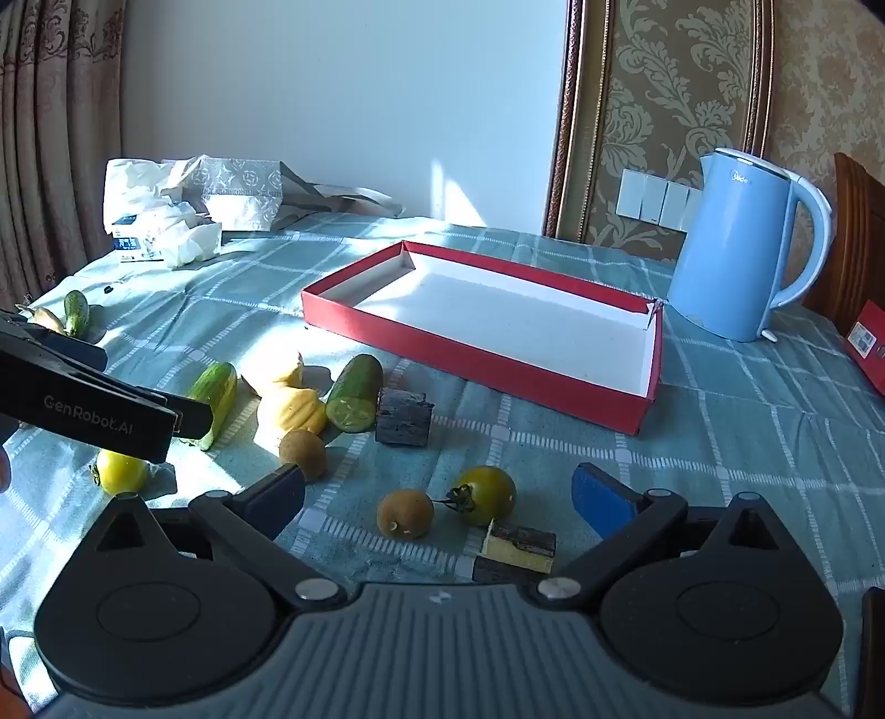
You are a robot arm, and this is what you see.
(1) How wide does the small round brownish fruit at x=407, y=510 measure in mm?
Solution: 29 mm
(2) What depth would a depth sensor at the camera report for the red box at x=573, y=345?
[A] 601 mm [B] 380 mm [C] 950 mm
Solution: B
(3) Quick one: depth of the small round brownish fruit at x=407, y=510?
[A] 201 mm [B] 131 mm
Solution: A
